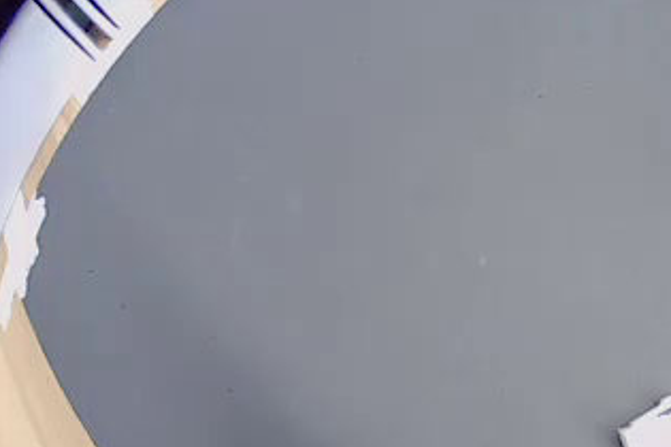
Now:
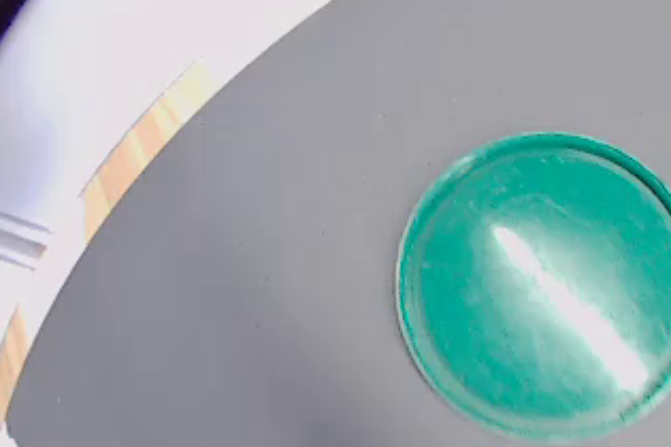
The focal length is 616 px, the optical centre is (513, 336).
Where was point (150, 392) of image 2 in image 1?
[209, 47]
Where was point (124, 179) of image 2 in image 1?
out of view
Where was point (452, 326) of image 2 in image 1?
out of view
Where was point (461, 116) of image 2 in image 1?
out of view
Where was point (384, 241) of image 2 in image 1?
out of view
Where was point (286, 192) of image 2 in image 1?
out of view
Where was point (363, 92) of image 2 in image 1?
out of view
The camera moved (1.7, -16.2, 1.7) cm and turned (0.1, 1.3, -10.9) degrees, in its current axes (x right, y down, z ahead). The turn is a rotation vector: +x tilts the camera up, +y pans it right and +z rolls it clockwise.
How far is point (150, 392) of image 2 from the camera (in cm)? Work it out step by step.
In image 1: (209, 47)
Lens distortion: too large to triangulate
Estimated depth ≈ 16.5 cm
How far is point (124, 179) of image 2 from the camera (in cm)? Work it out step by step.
In image 1: out of view, so can't triangulate
Estimated depth ≈ 17.4 cm
